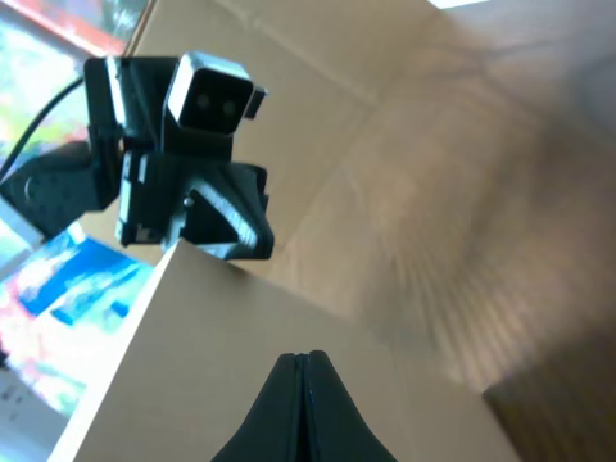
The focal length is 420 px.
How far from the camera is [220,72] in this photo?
24.1cm

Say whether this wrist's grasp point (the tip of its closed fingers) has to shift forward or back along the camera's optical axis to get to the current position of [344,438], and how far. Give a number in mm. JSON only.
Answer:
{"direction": "back", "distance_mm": 38}

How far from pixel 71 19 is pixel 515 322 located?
0.94m

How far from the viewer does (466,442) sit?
0.22 metres

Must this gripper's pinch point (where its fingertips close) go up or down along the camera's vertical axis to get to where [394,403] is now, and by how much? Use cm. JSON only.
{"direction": "down", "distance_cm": 6.4}

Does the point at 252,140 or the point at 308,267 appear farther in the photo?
the point at 252,140

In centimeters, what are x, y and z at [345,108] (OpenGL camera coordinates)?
(7.9, 25.7, -87.2)

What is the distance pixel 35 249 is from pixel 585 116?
45.7 cm

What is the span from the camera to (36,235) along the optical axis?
0.33 m

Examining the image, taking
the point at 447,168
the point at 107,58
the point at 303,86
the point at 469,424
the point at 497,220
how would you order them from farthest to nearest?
the point at 303,86
the point at 447,168
the point at 497,220
the point at 107,58
the point at 469,424

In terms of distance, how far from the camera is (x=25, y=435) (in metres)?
0.41

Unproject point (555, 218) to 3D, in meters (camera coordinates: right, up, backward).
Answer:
(0.184, 0.009, -0.310)

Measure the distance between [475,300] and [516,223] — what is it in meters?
0.07

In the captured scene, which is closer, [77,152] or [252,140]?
[77,152]

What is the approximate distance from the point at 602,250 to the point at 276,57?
28.03 inches

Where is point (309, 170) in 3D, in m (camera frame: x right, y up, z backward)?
(0.004, 0.135, -0.924)

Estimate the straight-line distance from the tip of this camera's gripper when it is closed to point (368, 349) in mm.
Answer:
187

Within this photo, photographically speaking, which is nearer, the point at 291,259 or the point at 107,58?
the point at 107,58

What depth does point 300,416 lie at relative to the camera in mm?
72

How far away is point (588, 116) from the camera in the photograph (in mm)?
328

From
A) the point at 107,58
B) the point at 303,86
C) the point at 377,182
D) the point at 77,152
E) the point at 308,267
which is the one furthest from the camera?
the point at 303,86

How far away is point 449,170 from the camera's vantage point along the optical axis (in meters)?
0.48

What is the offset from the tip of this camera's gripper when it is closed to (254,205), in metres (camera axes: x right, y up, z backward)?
(-0.030, 0.049, -0.152)

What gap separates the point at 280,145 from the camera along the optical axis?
903 mm

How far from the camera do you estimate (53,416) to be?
17.59 inches

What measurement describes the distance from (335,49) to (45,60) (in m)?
0.60

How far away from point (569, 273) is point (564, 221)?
0.04m
